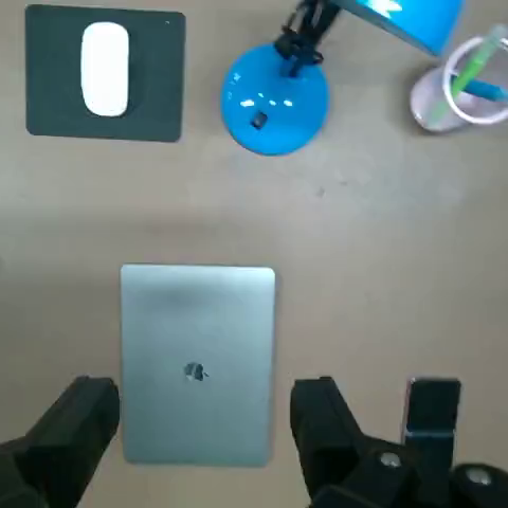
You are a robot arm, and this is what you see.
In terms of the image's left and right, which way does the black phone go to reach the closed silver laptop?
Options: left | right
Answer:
left
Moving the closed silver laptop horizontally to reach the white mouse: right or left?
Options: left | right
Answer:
left
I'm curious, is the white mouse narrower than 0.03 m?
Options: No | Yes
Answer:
No
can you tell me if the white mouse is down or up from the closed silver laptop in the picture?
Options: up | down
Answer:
up
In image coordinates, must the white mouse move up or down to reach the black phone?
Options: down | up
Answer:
down
